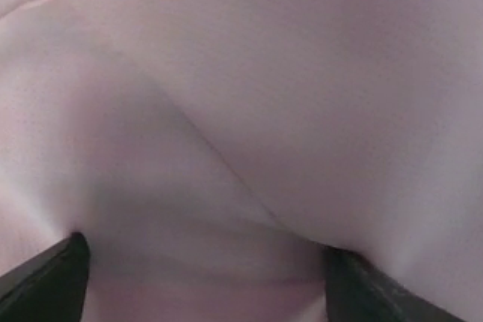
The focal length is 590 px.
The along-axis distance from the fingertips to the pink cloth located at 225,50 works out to 0.7 inches.
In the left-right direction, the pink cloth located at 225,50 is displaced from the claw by 0.2 inches to the right.
